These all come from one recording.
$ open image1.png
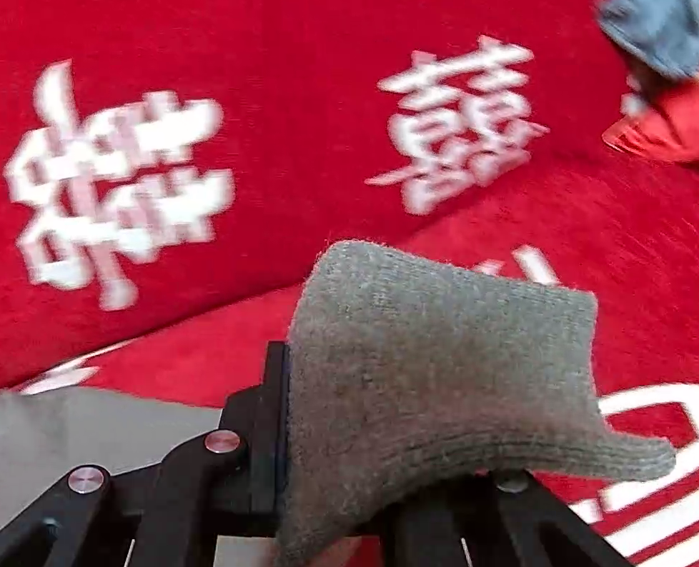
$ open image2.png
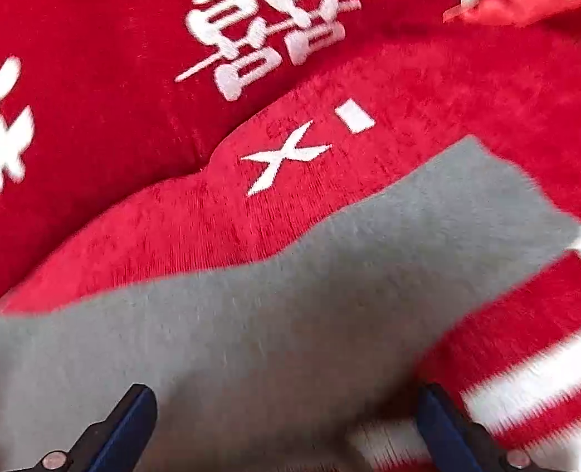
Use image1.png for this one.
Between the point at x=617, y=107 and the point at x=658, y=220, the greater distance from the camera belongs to the point at x=617, y=107.
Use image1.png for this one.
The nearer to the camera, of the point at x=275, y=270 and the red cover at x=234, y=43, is the red cover at x=234, y=43.
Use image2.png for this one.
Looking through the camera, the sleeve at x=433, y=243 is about 12.9cm away.
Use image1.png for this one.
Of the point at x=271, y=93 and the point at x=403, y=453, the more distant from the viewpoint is the point at x=271, y=93.
